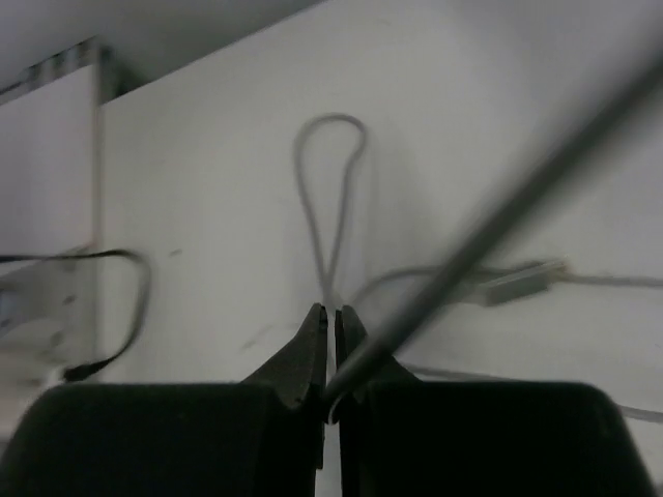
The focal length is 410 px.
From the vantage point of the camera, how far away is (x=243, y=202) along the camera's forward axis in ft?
0.958

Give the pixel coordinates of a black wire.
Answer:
[143, 294]

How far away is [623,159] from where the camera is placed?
22.4cm

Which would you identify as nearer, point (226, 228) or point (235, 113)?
point (226, 228)

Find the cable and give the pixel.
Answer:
[498, 228]

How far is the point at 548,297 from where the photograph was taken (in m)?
0.213

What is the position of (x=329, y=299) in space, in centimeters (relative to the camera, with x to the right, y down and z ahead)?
(-0.4, 3.0, 24.9)

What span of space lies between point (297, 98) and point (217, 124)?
0.228 feet

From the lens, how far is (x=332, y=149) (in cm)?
28.4

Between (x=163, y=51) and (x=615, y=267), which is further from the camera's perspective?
(x=163, y=51)

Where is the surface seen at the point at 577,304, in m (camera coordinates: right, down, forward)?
(0.124, 0.028, 0.208)

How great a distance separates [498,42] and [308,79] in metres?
0.138

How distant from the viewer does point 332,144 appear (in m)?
0.285

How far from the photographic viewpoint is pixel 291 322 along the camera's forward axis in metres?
0.251

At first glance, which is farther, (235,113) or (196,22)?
(196,22)

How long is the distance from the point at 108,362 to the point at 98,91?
0.855ft

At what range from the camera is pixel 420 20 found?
299mm

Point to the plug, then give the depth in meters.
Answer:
(524, 280), 0.215 meters

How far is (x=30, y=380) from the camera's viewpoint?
261 mm

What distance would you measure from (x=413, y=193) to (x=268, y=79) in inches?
6.30
